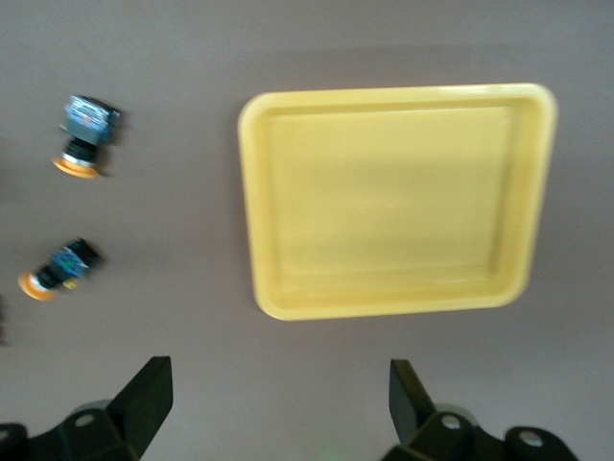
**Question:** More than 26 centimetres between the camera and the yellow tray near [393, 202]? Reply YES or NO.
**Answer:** YES

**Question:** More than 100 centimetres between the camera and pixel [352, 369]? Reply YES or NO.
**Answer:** NO

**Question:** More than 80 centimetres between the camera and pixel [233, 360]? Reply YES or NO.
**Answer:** NO

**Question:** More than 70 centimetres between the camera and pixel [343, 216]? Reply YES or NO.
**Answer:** NO

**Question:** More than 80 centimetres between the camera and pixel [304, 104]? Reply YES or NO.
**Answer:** NO

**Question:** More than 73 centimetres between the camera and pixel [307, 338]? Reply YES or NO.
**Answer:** NO

